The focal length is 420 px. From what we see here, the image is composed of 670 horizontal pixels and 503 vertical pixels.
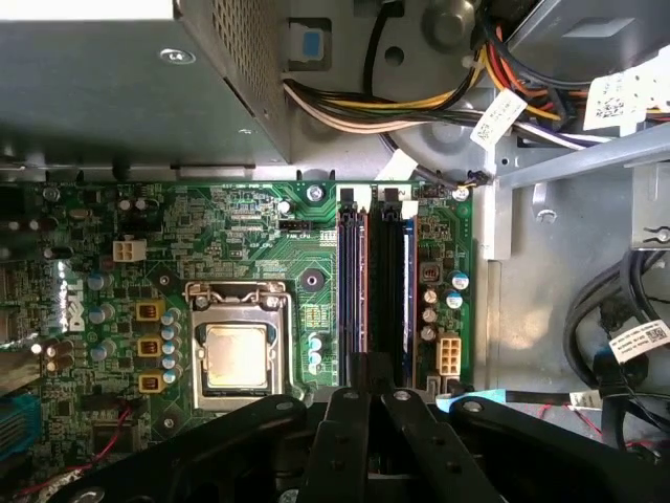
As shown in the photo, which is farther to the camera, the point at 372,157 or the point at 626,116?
the point at 372,157

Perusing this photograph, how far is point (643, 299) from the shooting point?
19.4cm

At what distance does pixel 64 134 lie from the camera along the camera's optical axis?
0.467 ft

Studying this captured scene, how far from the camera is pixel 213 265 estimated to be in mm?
209

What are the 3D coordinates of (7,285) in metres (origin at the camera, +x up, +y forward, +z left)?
(-0.015, 0.210, 0.168)

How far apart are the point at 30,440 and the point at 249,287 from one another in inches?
5.47

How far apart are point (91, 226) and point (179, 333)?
7.0cm

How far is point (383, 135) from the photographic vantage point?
0.21m

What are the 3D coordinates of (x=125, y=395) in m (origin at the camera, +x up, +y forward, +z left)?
(-0.073, 0.215, 0.110)

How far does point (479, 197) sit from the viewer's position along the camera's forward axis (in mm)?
212

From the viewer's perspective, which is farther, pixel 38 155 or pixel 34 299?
pixel 34 299

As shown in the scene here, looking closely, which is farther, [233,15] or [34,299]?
[34,299]

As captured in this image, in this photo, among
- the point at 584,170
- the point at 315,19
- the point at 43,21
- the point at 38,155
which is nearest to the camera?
the point at 43,21

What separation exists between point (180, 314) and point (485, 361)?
16.3 centimetres

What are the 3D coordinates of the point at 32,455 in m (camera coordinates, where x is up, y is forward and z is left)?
(-0.105, 0.215, 0.159)

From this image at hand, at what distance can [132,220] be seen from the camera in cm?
20.6

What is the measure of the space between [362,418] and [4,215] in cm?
19.4

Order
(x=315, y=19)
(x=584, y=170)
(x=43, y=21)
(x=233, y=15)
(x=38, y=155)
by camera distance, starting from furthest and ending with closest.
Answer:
(x=315, y=19) > (x=38, y=155) > (x=584, y=170) > (x=233, y=15) > (x=43, y=21)

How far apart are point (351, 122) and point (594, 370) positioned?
7.11 inches

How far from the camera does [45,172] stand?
21.2 centimetres

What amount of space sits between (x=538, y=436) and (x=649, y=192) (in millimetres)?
124

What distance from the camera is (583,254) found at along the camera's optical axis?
22.5 cm

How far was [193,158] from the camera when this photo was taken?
0.636 feet
